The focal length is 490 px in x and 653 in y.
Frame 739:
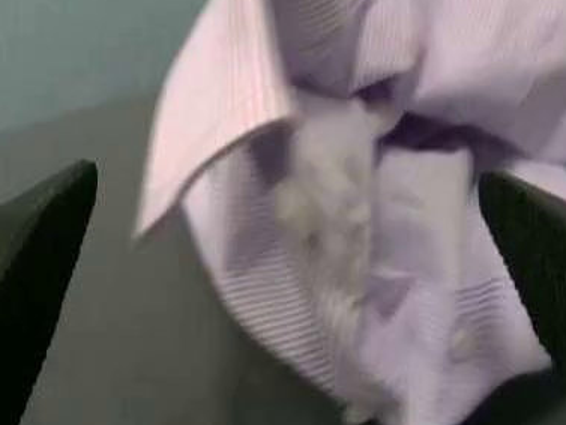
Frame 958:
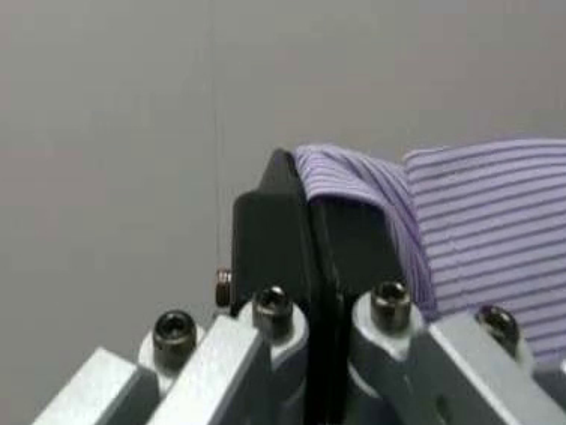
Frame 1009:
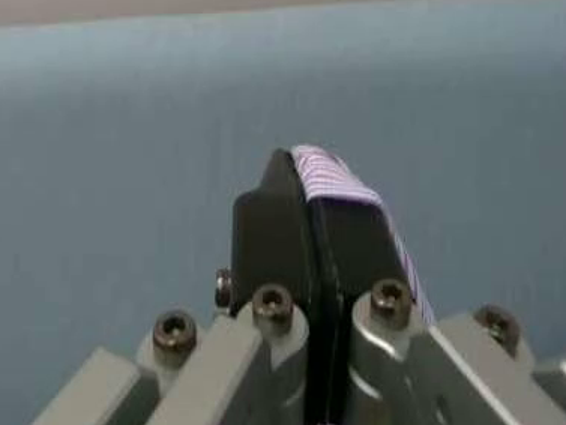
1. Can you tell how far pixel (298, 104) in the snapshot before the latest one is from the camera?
27.2 inches
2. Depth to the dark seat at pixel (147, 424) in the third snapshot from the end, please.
7.1 inches
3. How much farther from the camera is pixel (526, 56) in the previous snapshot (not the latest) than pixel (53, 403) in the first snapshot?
23.1 inches
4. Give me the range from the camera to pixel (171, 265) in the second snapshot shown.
24.4 inches
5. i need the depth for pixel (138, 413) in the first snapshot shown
7.2 inches
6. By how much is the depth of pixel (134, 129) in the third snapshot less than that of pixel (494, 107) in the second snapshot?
11.1 inches
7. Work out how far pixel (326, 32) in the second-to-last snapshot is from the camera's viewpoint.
28.1 inches
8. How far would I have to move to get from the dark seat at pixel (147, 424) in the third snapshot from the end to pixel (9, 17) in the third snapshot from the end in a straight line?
17.2 inches
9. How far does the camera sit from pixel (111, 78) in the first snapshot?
20.9 inches
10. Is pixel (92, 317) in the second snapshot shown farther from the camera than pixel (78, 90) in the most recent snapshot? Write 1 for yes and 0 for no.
1
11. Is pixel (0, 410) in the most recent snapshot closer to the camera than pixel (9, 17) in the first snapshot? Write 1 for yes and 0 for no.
0
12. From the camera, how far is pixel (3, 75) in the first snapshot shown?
19.6 inches
